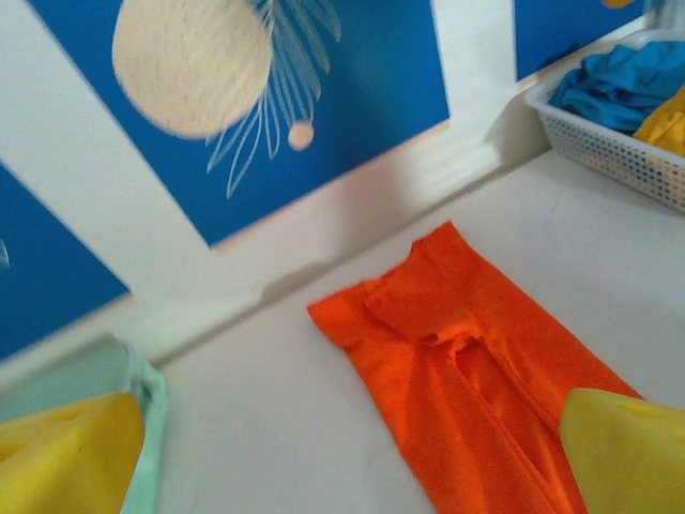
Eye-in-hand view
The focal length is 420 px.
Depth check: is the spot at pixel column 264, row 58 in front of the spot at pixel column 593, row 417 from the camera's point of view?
Nope
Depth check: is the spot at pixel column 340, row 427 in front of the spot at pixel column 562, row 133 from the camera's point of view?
Yep
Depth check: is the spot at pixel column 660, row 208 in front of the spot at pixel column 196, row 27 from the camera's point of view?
Nope
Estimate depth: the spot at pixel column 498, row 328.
Around 19.8 in
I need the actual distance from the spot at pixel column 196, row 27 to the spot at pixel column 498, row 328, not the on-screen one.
Around 19.1 in
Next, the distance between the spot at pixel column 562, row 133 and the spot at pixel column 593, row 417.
Around 26.0 in
